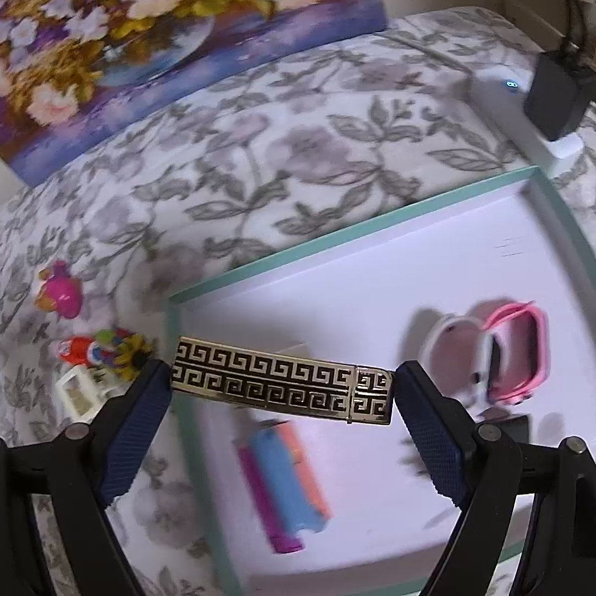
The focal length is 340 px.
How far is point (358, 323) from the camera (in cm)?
21.0
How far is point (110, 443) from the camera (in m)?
0.07
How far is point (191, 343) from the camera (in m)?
0.11
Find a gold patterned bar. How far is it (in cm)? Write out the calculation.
Pixel: (211, 370)
Edges: (278, 411), (287, 355)
Apparent span = √((287 − 278)² + (411 − 355)²) = 57 px
Real span ≈ 1.9 cm
Depth = focal length × real span ÷ apparent span = 340 × 1.9 ÷ 57 = 11.3 cm
